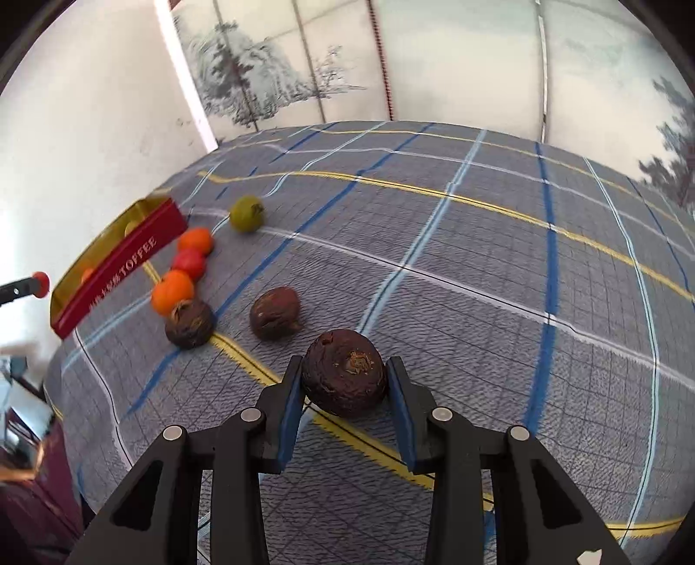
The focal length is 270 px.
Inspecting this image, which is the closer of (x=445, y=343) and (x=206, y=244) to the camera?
(x=445, y=343)

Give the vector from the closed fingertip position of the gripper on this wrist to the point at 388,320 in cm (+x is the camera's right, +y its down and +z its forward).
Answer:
(2.3, -2.2, 2.4)

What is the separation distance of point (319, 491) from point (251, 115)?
5.559ft

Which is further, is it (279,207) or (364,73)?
(364,73)

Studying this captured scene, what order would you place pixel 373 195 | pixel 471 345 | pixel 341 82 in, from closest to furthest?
pixel 471 345
pixel 373 195
pixel 341 82

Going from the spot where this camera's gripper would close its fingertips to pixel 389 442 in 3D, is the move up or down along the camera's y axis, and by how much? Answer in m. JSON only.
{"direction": "down", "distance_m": 0.031}

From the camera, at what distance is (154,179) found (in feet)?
4.401

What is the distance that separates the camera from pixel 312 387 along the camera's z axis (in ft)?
0.336

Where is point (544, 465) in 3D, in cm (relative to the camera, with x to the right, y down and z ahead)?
(5.4, 4.6, 4.6)

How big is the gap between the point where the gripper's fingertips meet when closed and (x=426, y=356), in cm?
4.2

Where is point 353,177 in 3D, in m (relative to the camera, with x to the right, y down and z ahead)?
(0.009, -0.138, 0.292)

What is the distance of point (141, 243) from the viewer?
24.9 centimetres

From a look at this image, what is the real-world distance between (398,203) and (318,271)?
0.353 ft

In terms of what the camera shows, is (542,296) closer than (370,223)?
Yes

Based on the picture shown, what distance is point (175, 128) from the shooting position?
1306mm

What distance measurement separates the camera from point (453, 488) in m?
0.046

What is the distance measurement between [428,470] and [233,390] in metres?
0.118

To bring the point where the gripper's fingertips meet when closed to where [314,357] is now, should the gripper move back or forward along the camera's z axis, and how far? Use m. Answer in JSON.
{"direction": "back", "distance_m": 0.022}

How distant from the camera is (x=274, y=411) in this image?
0.080m

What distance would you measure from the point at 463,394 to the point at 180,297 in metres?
0.200

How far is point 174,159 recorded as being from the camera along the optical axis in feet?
4.621

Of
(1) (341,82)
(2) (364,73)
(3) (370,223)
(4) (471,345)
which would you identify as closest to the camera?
(4) (471,345)

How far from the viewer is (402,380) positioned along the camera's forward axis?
96 mm

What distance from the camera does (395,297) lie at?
0.537 feet

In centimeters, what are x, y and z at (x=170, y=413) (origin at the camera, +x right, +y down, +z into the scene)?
(-11.3, 7.6, 13.3)

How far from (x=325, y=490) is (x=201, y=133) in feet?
7.064

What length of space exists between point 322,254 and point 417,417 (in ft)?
0.497
